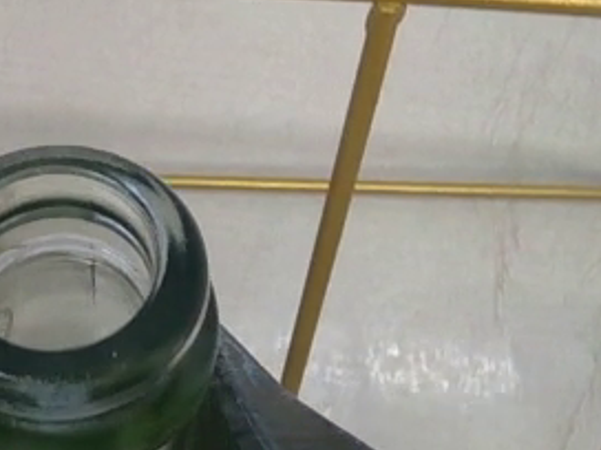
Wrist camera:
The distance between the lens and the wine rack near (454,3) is 18 cm.
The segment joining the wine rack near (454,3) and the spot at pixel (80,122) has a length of 22 cm.
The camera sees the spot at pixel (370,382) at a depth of 38 cm.
